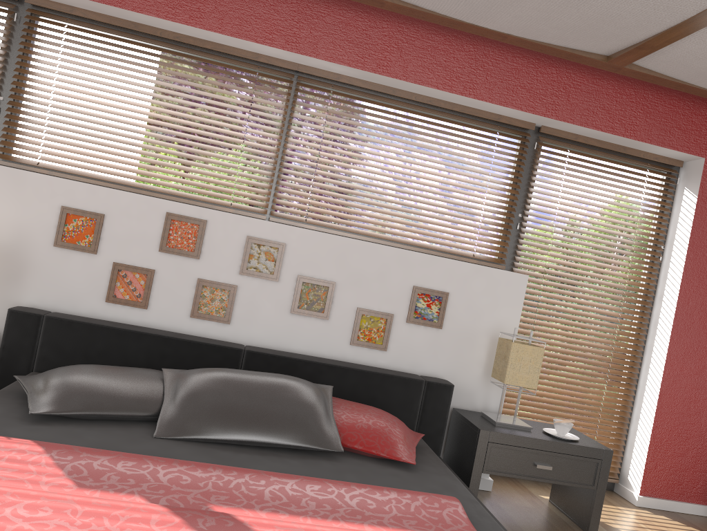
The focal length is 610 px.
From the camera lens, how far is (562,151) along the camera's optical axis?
3.75 meters

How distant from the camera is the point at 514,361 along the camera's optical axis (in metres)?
3.05

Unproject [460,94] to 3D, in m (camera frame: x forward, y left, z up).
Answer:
(3.38, -0.59, 0.94)

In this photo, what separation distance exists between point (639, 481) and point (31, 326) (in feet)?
11.3

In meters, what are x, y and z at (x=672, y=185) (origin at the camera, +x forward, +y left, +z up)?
(3.84, -2.00, 0.50)

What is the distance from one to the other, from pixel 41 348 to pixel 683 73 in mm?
3438

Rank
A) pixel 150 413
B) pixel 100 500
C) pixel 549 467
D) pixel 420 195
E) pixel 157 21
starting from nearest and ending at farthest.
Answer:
pixel 100 500, pixel 150 413, pixel 549 467, pixel 157 21, pixel 420 195

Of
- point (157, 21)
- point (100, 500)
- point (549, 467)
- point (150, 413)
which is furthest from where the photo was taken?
point (157, 21)

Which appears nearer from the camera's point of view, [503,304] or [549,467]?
[549,467]

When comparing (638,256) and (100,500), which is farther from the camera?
(638,256)

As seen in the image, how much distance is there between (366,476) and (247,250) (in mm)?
1339

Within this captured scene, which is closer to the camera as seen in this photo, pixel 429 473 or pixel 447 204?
pixel 429 473

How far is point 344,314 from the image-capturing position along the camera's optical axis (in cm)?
321

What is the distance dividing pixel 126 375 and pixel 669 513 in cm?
317

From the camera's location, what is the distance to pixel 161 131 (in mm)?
3290

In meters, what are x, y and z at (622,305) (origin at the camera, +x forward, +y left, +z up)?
(3.76, -1.65, -0.25)

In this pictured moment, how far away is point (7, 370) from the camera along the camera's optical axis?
2770 millimetres

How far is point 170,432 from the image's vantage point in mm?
2234

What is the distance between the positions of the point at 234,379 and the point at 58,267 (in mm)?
1177

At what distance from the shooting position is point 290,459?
2.27 m

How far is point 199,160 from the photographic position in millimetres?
3393

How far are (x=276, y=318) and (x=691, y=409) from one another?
100 inches

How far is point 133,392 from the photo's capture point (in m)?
2.36
